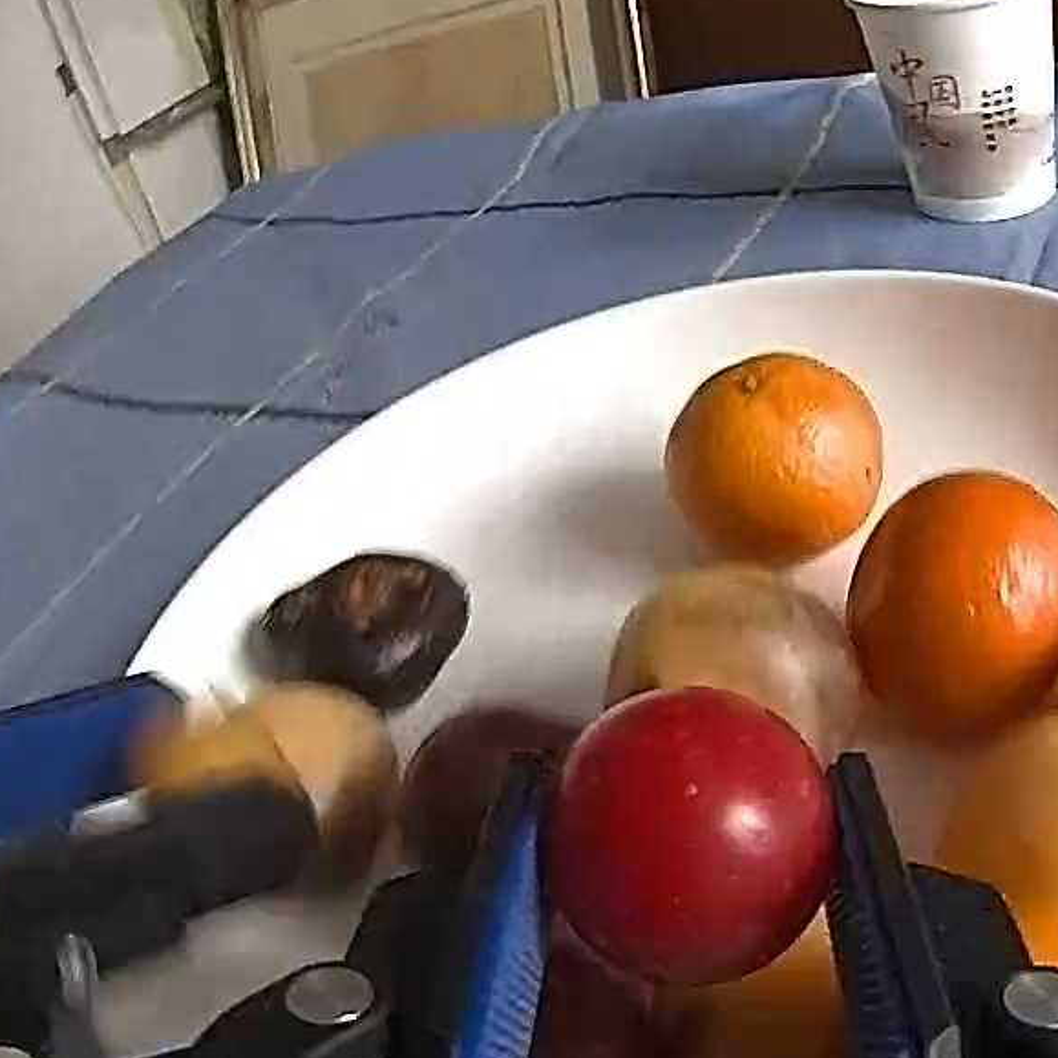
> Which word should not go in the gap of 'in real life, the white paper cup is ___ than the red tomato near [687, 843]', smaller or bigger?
smaller
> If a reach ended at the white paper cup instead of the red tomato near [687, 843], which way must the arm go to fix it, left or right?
left
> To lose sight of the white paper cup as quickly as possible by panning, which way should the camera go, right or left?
left
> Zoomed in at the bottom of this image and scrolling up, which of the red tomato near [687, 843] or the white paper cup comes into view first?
the red tomato
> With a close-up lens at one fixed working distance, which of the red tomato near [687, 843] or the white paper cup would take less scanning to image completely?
the red tomato
